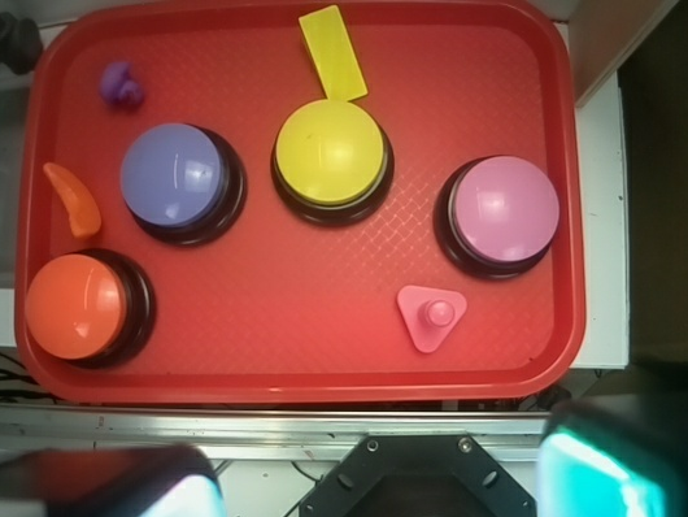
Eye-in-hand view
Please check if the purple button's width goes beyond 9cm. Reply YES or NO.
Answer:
NO
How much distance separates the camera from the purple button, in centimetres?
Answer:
approx. 26cm
